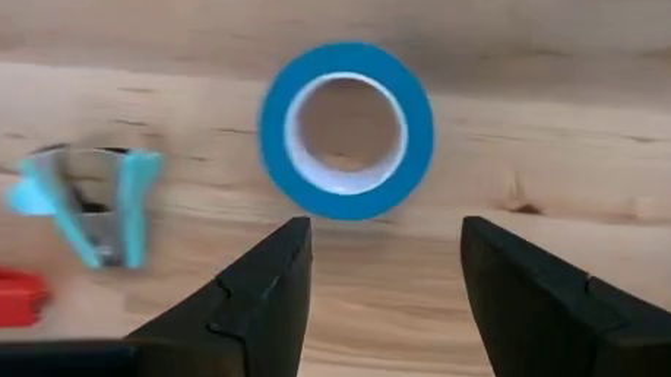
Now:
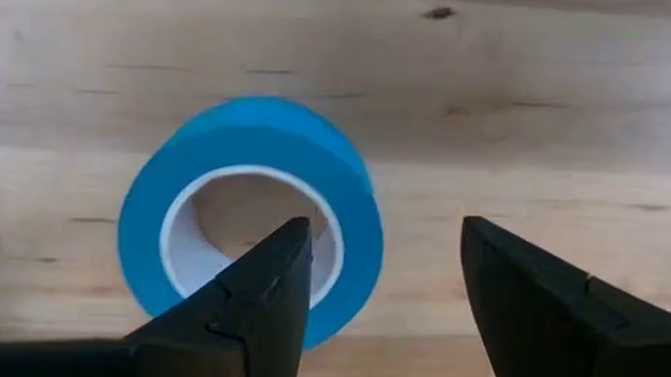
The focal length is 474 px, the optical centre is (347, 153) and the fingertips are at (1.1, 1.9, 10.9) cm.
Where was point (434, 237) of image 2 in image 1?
[472, 154]
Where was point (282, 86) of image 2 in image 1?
[369, 35]
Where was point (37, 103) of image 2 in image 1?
[204, 44]
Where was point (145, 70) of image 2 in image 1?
[280, 23]
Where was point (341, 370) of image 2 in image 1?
[399, 265]
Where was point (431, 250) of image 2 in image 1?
[469, 165]
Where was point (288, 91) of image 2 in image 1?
[372, 38]
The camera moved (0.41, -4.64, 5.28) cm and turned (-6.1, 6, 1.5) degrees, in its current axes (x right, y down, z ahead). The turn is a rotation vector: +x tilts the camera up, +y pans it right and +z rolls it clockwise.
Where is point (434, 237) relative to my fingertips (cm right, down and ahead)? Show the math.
Same point in image 1: (472, 154)
Lens distortion: small
Without the rotation = (472, 154) rotated by (6.1, -6, -1.5) degrees = (420, 101)
Parallax in y = 101 - 237 = -136 px
Pixels from centre = 101 - 153 = -52 px
Depth = (focal length × move down - pixels from centre × move ahead) / parallax = (474 × (-4.64) - (-52) × 5.28) / (-136) = (-2199.36 - (-274.56)) / (-136) = -1924.8 / (-136) = 14.2 cm
Right of the camera = (x - centre x) × depth / focal length = (434 - 347) × 14.2 / 474 = 2.6 cm
Down from the camera = (y - centre y) × depth / focal length = (237 - 153) × 14.2 / 474 = 2.5 cm
From the fingertips = (right, down, depth) - fingertips = (2.6, 2.5, 14.2) - (1.1, 1.9, 10.9) = (1.5, 0.6, 3.3) cm
If I closed now, would that point be between the fingertips? no
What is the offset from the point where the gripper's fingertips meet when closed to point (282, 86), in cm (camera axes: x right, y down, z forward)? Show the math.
Same point in image 1: (369, 35)
Lens distortion: small
Without the rotation = (369, 35) rotated by (6.1, -6, -1.5) degrees = (315, -20)
Parallax in y = -20 - 86 = -106 px
Pixels from centre = -20 - 153 = -173 px
Depth = (focal length × move down - pixels from centre × move ahead) / parallax = (474 × (-4.64) - (-173) × 5.28) / (-106) = (-2199.36 - (-913.44)) / (-106) = -1285.92 / (-106) = 12.1 cm
Right of the camera = (x - centre x) × depth / focal length = (282 - 347) × 12.1 / 474 = -1.7 cm
Down from the camera = (y - centre y) × depth / focal length = (86 - 153) × 12.1 / 474 = -1.7 cm
From the fingertips = (right, down, depth) - fingertips = (-1.7, -1.7, 12.1) - (1.1, 1.9, 10.9) = (-2.8, -3.6, 1.2) cm
If I closed now, would that point be between the fingertips? no
